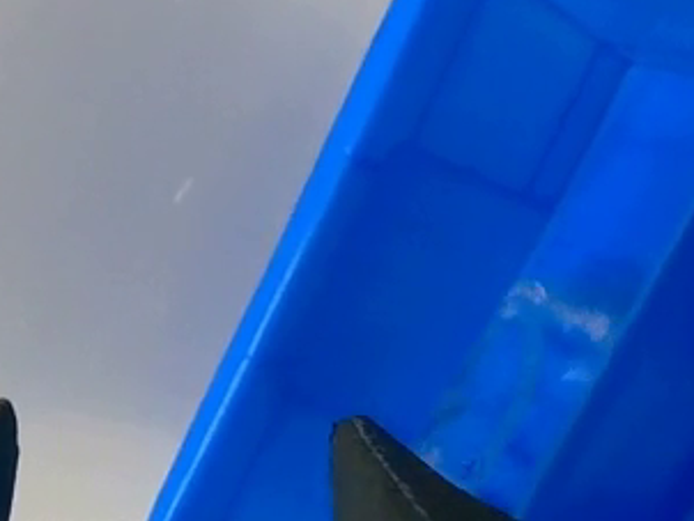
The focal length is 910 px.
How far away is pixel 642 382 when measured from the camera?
7.91 inches

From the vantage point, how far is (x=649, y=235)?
0.852 ft

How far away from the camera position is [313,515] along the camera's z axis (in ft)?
0.875

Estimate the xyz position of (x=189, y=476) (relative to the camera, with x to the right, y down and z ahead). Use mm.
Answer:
(-43, 60, 244)

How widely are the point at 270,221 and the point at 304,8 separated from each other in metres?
0.067

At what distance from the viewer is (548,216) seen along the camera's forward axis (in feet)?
0.921

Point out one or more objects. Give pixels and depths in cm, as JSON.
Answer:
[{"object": "tray", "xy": [538, 347], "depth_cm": 27.0}]

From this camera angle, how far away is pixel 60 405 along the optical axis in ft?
0.872

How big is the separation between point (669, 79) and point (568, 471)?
0.410 ft

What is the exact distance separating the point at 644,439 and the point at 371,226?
8.7cm

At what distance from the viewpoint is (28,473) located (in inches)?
10.40

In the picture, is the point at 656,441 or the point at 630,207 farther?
the point at 630,207

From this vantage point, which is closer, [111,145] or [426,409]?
[111,145]

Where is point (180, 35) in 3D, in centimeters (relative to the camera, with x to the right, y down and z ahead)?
(-4.8, -6.5, 26.3)

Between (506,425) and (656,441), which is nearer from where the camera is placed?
(656,441)

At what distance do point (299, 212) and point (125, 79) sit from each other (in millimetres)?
64

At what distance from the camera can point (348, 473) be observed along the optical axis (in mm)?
129

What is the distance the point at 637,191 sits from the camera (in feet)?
0.874
